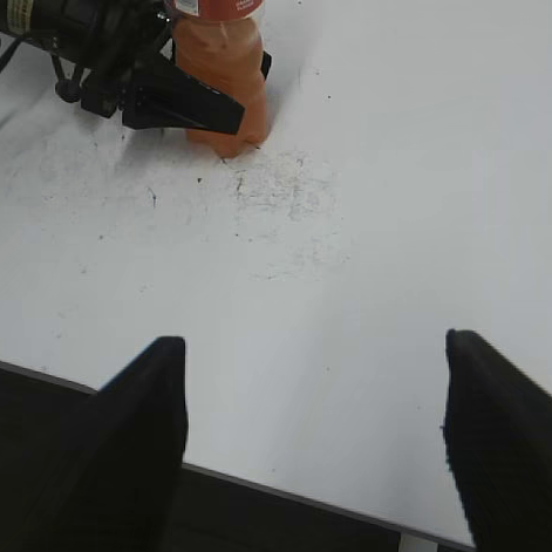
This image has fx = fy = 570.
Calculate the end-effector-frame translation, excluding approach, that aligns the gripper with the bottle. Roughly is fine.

5 cm to the left and 6 cm up to line up with the bottle.

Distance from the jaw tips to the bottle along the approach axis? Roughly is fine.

24 cm from the fingertips.

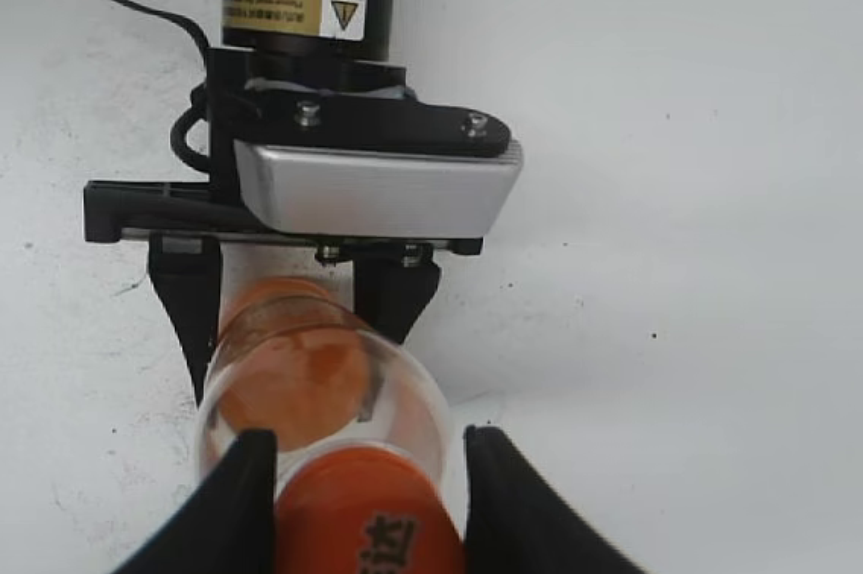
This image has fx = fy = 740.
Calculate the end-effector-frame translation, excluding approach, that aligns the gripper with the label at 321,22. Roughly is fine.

1 cm to the left and 7 cm up to line up with the label at 321,22.

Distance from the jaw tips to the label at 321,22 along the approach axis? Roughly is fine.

15 cm from the fingertips.

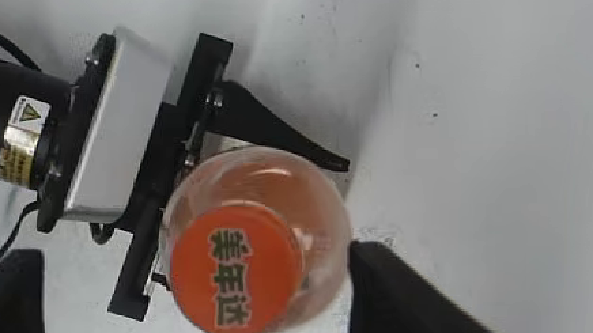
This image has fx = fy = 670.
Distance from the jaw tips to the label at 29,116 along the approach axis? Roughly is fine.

19 cm from the fingertips.

